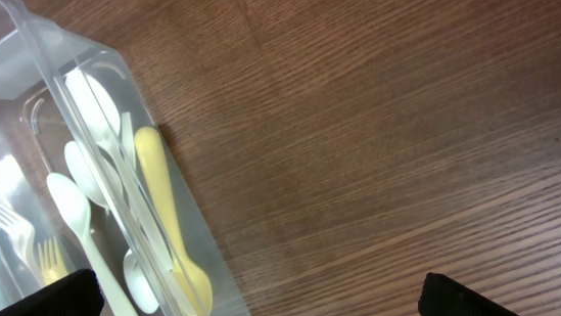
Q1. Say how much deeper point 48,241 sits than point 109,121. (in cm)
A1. 3.7cm

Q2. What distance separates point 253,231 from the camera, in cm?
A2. 25.5cm

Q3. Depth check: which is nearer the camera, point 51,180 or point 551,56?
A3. Point 551,56

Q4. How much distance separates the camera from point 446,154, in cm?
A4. 23.1cm

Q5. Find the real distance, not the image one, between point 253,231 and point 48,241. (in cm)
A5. 18.8cm

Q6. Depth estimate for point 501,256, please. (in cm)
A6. 23.4cm

